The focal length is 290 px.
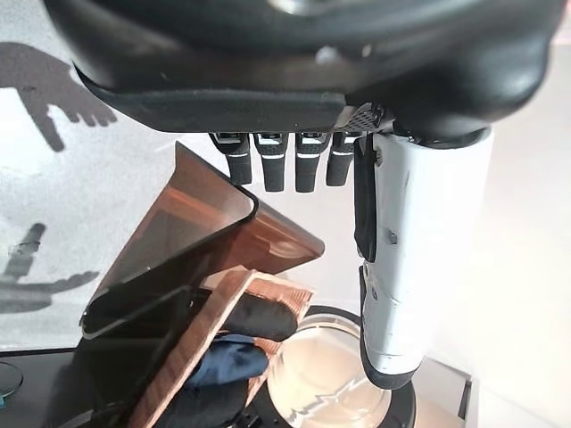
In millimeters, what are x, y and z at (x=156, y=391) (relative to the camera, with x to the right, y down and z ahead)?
(-201, 266, 425)

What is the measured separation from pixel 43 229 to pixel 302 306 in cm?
49.4

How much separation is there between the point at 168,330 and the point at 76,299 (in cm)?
24.2

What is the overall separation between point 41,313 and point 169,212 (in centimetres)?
28.1

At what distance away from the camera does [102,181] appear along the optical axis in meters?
0.533

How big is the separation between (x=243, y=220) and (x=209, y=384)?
27.5 cm

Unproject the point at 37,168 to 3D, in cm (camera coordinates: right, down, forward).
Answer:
(-40.5, -6.6, 45.6)

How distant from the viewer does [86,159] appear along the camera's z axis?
1.654 feet

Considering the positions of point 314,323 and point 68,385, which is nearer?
point 68,385

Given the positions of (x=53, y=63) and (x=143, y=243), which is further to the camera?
(x=143, y=243)

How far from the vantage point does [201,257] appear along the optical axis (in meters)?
0.484

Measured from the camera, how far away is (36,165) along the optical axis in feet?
1.488

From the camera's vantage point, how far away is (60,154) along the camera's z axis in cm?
47.4

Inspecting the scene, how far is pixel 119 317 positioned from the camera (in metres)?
0.510

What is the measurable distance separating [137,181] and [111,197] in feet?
0.184

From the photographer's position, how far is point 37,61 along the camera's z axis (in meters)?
0.420

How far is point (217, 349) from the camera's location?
0.481 metres

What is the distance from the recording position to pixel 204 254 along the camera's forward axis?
484 mm

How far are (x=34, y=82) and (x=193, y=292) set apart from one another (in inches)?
15.41

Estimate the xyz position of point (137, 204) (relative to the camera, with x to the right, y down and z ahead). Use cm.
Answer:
(-32.0, -1.2, 59.7)

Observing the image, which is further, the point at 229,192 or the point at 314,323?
the point at 314,323
